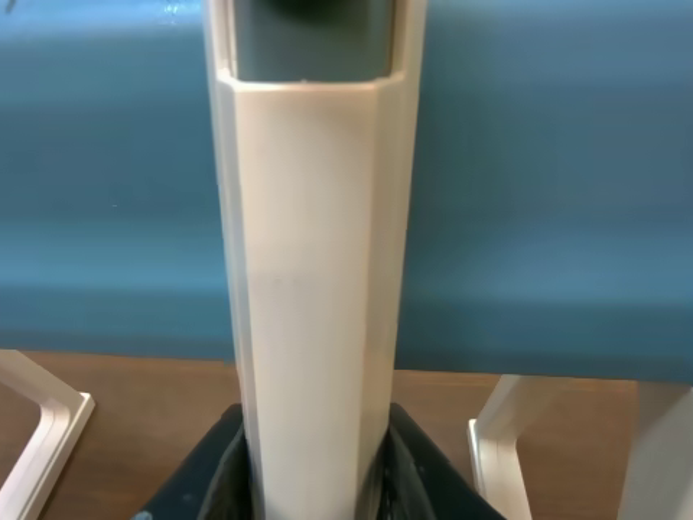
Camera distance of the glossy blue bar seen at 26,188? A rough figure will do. about 0.09 meters
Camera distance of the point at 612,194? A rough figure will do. about 0.09 meters
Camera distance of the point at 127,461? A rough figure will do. about 0.31 meters
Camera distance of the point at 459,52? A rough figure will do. about 0.08 meters
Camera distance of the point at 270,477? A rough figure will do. about 0.08 meters
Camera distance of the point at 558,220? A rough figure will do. about 0.09 meters
